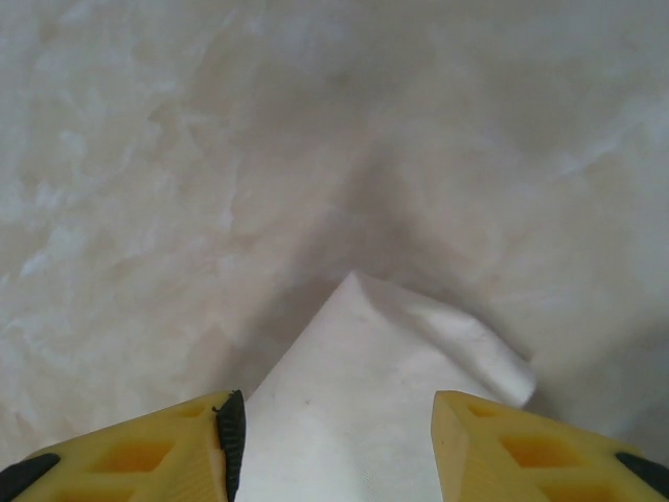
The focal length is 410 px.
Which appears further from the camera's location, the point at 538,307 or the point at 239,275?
the point at 239,275

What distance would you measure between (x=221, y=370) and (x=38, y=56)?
0.556ft

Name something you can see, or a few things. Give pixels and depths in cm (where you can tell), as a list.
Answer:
- tabletop [209,157]: 17.2 cm
- white t-shirt [355,366]

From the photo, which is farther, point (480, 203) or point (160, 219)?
point (160, 219)

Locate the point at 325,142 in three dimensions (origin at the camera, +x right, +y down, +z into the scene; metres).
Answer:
(-0.004, -0.044, 0.160)

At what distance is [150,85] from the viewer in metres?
0.18

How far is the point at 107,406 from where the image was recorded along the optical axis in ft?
0.63

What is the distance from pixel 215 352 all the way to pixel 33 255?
106 millimetres

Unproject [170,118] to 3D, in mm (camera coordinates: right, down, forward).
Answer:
(-70, -59, 176)

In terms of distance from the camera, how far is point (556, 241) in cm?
14.2

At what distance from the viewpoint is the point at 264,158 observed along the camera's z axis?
0.17 m

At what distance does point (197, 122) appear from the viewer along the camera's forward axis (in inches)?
6.81

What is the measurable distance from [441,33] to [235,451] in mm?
149

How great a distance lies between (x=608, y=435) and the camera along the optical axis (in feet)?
0.46

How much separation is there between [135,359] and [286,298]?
80 millimetres

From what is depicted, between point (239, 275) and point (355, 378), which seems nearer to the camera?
point (355, 378)

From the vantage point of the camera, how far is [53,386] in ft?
0.65

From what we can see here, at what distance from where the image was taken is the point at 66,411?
0.20 m
